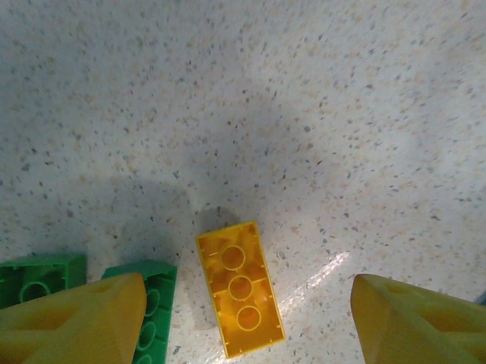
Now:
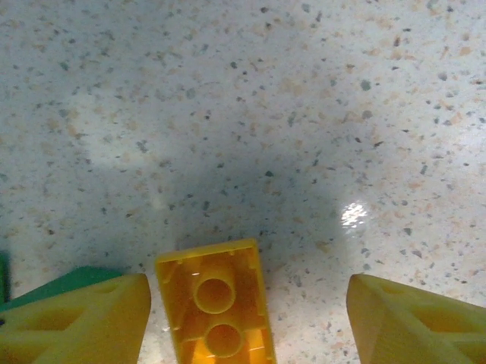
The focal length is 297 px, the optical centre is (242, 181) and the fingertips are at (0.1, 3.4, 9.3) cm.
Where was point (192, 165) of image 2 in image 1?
[208, 184]
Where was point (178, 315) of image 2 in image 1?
[212, 274]
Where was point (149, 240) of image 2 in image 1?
[183, 236]
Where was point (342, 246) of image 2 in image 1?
[307, 228]
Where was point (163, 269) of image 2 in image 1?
[201, 243]
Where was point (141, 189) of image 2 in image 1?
[176, 202]
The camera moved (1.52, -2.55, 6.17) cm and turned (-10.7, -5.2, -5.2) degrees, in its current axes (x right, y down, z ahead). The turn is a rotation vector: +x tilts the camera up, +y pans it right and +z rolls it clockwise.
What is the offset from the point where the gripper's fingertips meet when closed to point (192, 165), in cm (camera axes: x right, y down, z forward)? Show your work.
Match in image 1: (208, 184)
Lens distortion: small
Without the rotation = (208, 184) rotated by (10.7, 5.2, 5.2) degrees = (237, 126)
Shift in x = 237 - 192 = 45 px
Pixels from centre = 237 - 242 = -5 px
Depth = (focal length * move right - pixels from centre * move ahead) / shift = (297 * 1.52 - (-5) * 6.17) / 45 = (451.44 - (-30.85)) / 45 = 482.29 / 45 = 10.7 cm
Right of the camera = (x - centre x) * depth / focal length = (192 - 242) * 10.7 / 297 = -1.8 cm
Down from the camera = (y - centre y) * depth / focal length = (165 - 181) * 10.7 / 297 = -0.6 cm
Offset = (right, down, depth) - fingertips = (-1.8, -0.6, 10.7) - (0.1, 3.4, 9.3) = (-1.9, -4.0, 1.4) cm
Between the fingers? no
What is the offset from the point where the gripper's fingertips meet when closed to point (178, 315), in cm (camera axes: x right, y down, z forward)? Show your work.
Match in image 1: (212, 274)
Lens distortion: small
Without the rotation = (212, 274) rotated by (10.7, 5.2, 5.2) degrees = (234, 214)
Shift in y = 214 - 315 = -101 px
Pixels from centre = 214 - 181 = 33 px
Depth = (focal length * move down - pixels from centre * move ahead) / shift = (297 * (-2.55) - 33 * 6.17) / (-101) = (-757.35 - 203.61) / (-101) = -960.96 / (-101) = 9.5 cm
Right of the camera = (x - centre x) * depth / focal length = (178 - 242) * 9.5 / 297 = -2.0 cm
Down from the camera = (y - centre y) * depth / focal length = (315 - 181) * 9.5 / 297 = 4.3 cm
Offset = (right, down, depth) - fingertips = (-2.0, 4.3, 9.5) - (0.1, 3.4, 9.3) = (-2.1, 0.9, 0.2) cm
Between the fingers? maybe
